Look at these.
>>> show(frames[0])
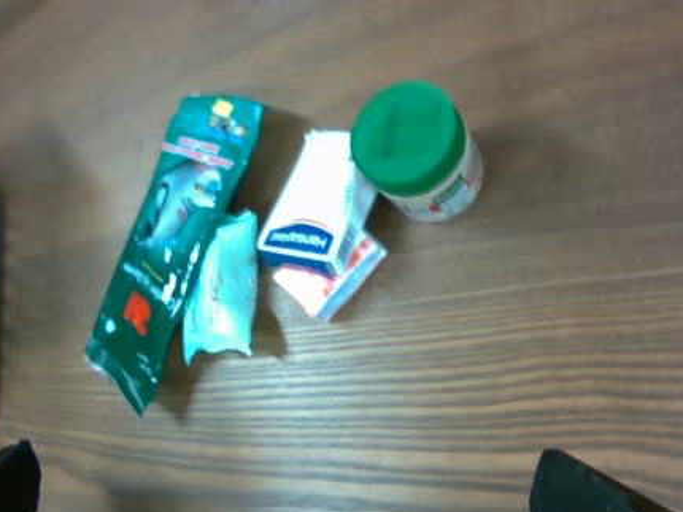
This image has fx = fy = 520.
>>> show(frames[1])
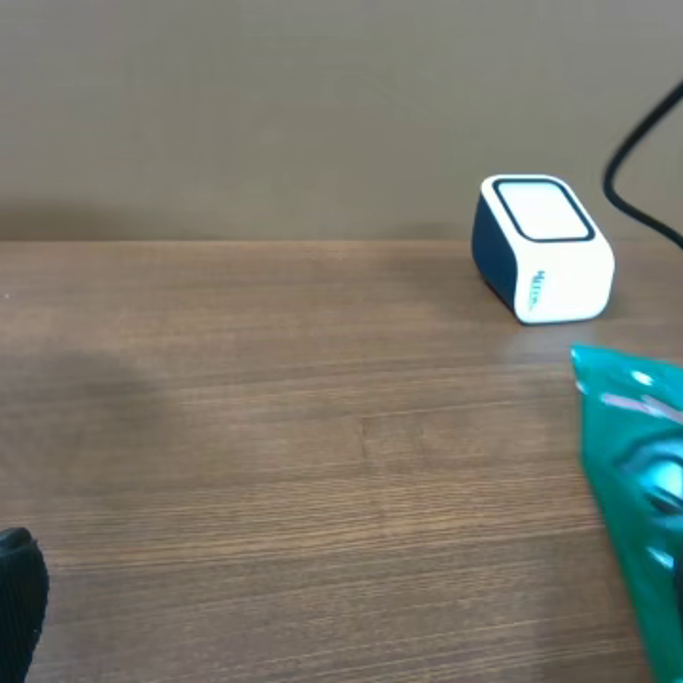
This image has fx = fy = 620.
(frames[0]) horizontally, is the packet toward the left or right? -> left
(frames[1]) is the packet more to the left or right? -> right
